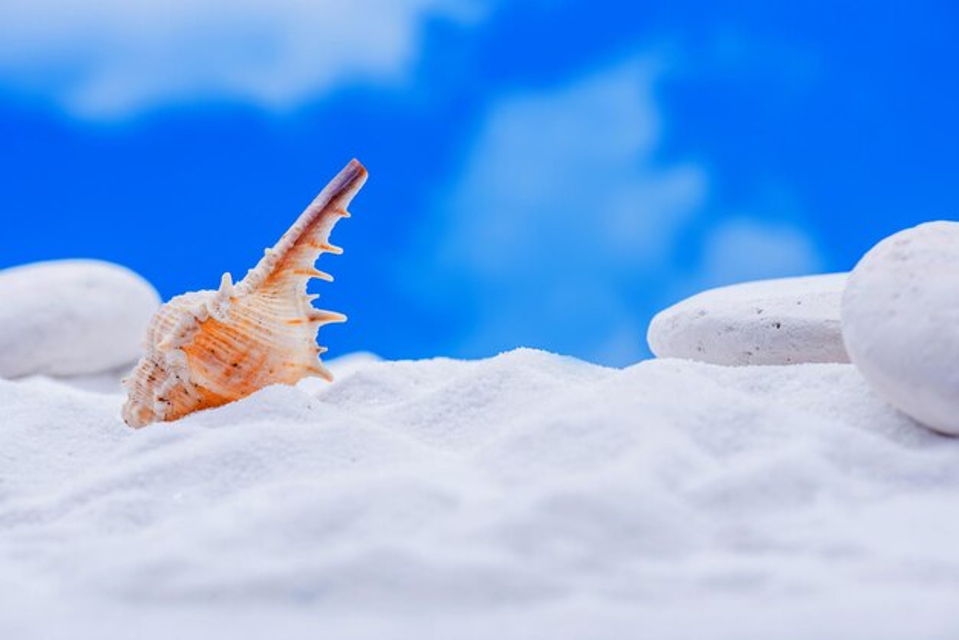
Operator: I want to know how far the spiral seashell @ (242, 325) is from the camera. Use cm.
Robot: It's 33 cm away.
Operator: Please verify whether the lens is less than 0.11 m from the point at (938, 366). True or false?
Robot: False
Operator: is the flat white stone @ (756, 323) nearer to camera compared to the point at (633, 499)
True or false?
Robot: False
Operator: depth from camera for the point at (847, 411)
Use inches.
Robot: 11 in or so.
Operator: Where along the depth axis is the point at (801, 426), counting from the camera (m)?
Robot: About 0.26 m.
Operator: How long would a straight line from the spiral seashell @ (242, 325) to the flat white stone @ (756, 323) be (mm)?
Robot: Roughly 119 mm.
